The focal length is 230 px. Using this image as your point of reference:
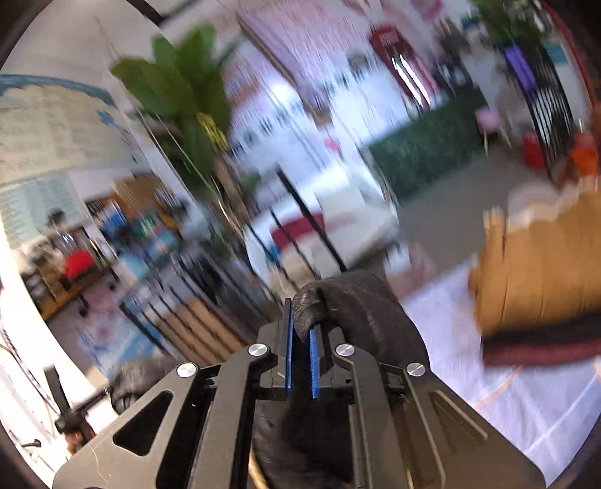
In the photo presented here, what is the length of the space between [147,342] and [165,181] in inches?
68.80

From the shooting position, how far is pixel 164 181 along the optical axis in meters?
2.173

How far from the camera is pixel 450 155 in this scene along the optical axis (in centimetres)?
194.8

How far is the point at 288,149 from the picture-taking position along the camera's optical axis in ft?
7.940

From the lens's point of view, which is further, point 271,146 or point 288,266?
point 271,146

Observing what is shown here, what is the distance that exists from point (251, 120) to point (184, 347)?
7.535 ft

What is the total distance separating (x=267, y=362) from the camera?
0.248 ft

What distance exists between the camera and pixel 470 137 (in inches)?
72.48

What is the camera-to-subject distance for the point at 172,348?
1236 mm

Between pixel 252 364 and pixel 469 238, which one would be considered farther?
pixel 469 238

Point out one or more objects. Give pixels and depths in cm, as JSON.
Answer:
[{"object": "jacket", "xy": [360, 312], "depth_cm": 11.2}]

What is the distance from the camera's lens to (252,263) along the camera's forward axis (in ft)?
5.616

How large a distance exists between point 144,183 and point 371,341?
2.346m

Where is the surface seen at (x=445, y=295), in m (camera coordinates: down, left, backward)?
(0.116, -0.329, -0.435)

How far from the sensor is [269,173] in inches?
98.29

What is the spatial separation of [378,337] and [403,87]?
297.4 cm

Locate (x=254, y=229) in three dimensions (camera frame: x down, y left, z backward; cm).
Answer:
(-12.3, 38.3, -196.7)

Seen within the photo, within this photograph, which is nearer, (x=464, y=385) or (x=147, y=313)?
(x=464, y=385)
